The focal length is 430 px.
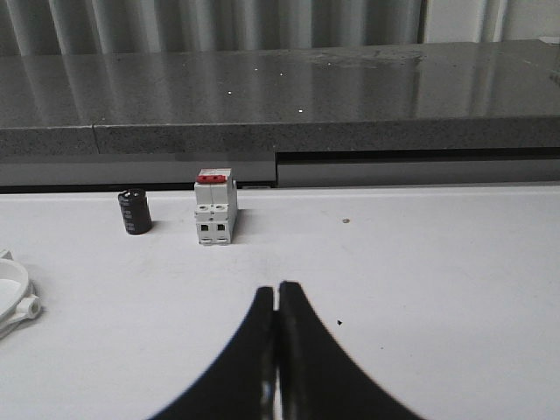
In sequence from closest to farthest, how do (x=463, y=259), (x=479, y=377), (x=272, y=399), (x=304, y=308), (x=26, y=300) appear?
1. (x=272, y=399)
2. (x=304, y=308)
3. (x=479, y=377)
4. (x=26, y=300)
5. (x=463, y=259)

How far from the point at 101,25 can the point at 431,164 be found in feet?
2.85

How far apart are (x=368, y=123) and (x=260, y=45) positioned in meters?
0.63

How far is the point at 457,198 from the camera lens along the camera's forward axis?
0.54 metres

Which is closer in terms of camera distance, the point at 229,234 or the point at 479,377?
the point at 479,377

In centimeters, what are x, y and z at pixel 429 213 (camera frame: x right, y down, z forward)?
(18.1, 1.6, 51.4)

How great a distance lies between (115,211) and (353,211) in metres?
0.30

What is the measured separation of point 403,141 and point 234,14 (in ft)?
2.28

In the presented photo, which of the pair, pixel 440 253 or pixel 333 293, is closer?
pixel 333 293

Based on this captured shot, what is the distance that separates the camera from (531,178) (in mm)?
573

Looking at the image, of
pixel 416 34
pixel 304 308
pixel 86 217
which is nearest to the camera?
pixel 304 308

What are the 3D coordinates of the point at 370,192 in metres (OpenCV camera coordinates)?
(0.123, -0.010, 0.568)

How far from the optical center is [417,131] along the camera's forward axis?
525mm

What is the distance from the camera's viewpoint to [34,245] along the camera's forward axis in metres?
0.49

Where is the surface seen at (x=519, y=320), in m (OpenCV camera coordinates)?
(0.198, 0.099, 0.355)

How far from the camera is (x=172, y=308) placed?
38.5cm

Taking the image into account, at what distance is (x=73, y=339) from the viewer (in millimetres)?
358

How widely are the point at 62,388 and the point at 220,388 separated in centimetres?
30.5

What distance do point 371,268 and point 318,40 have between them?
2.545 ft

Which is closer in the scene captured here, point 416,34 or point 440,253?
point 440,253

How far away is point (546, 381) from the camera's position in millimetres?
301

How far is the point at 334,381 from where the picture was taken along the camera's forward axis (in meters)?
0.07

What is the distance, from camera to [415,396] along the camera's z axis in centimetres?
29.6
